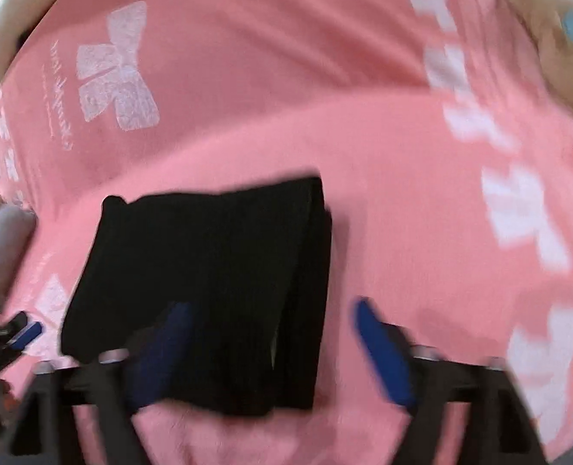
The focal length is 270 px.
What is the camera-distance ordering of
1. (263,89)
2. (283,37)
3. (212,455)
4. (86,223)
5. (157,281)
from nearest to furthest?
(212,455) → (157,281) → (283,37) → (263,89) → (86,223)

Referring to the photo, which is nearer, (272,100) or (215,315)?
(215,315)

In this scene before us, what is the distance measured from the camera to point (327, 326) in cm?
18.6

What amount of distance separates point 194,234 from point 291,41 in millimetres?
334

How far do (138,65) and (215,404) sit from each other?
1.739 ft

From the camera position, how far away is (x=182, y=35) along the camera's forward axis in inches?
13.29

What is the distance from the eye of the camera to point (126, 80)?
0.379 m

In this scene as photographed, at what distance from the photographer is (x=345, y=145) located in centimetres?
29.6

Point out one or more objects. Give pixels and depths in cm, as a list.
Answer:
- pants [207, 286]: 18.3 cm

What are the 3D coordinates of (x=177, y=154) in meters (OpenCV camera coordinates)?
(-0.200, -0.145, 0.450)

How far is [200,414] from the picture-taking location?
6.65 inches

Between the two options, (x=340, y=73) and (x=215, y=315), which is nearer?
(x=215, y=315)

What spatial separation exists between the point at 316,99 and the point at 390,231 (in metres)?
0.275

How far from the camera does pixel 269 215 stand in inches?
8.12

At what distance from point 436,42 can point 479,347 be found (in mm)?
437

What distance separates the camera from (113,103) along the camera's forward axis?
1.326ft

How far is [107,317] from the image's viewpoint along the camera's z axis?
7.97 inches

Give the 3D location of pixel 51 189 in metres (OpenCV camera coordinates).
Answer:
(-0.630, -0.117, 0.503)
